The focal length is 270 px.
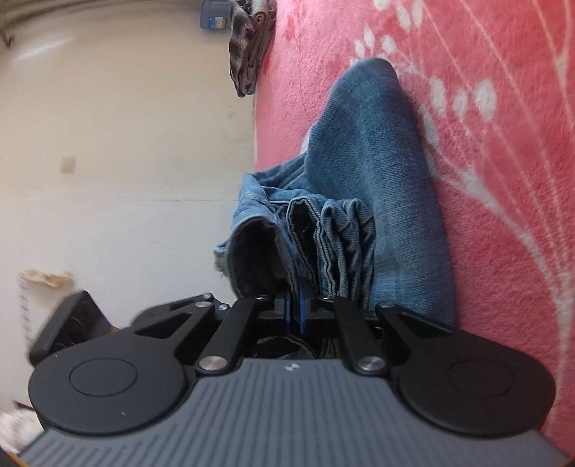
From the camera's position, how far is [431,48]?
96 millimetres

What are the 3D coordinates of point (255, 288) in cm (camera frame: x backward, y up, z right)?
(-11.9, -2.9, -1.7)

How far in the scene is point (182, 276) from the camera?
1191 millimetres

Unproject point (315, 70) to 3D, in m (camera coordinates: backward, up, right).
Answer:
(-0.235, 0.152, 0.023)

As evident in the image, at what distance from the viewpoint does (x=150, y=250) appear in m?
1.16

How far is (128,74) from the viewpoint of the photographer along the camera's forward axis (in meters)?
1.22

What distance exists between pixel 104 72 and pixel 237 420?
6.209 feet

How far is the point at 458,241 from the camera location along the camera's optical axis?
0.316 ft

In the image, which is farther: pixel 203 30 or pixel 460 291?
pixel 203 30

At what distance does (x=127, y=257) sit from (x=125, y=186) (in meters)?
0.35

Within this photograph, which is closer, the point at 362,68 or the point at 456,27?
the point at 456,27

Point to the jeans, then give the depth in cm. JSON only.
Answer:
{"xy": [377, 187], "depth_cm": 11.2}

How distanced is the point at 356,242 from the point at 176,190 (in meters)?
1.27

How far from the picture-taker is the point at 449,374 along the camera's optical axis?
0.05 metres

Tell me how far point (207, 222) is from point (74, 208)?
2.412 ft

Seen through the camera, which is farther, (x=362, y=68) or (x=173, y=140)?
(x=173, y=140)

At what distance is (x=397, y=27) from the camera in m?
0.12

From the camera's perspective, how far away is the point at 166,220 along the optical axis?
47.25 inches
